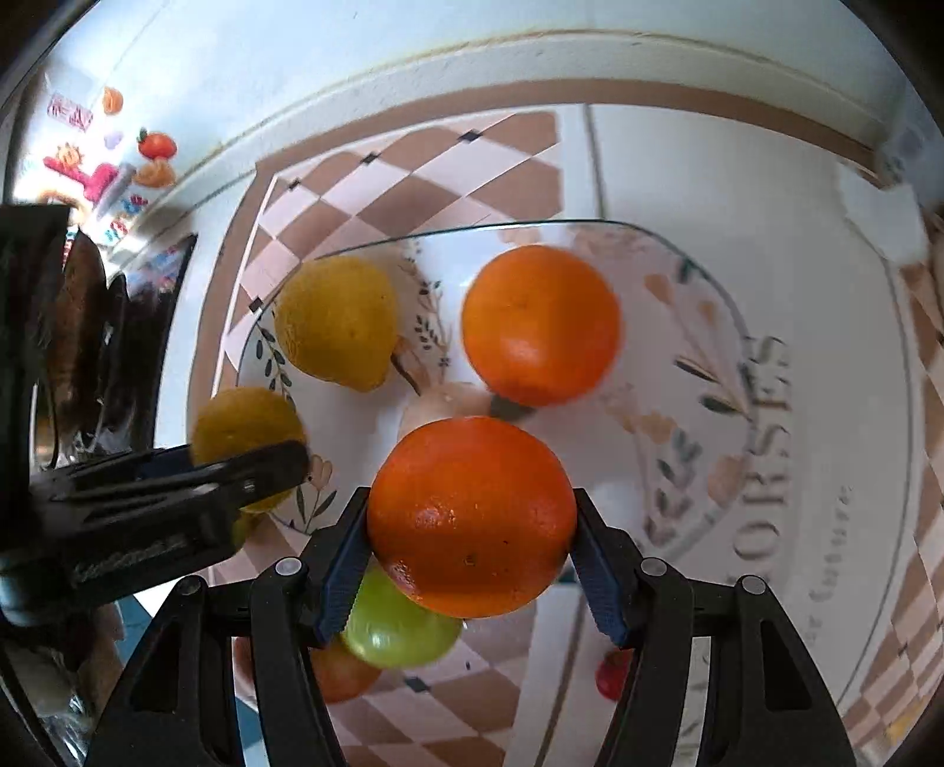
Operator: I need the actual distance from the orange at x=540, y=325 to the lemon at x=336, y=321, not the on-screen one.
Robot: I'd say 8.4 centimetres.
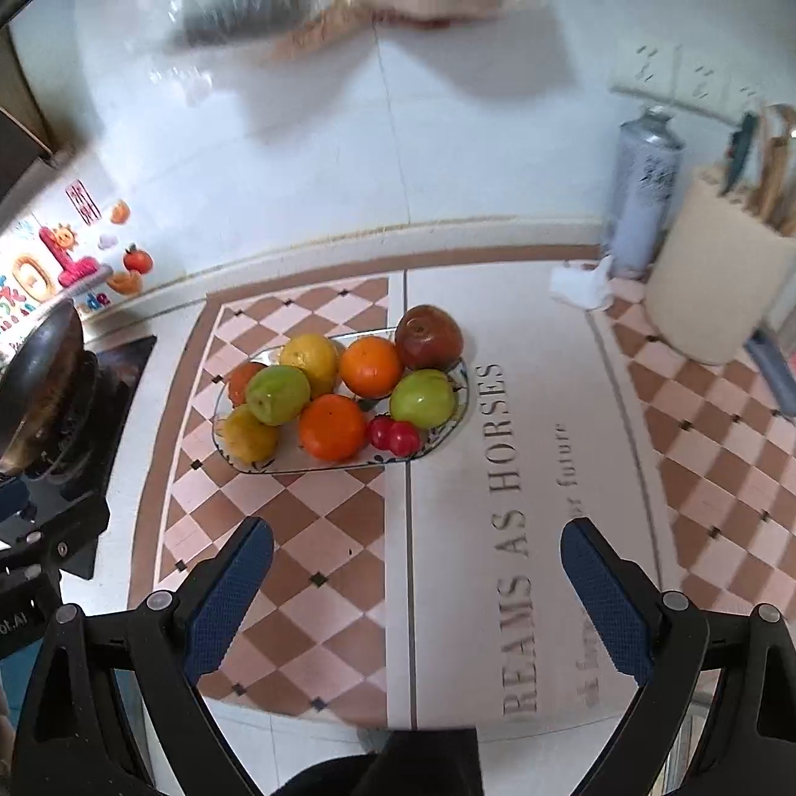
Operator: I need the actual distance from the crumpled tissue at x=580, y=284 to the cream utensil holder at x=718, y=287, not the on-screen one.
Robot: I'd say 18.8 centimetres.
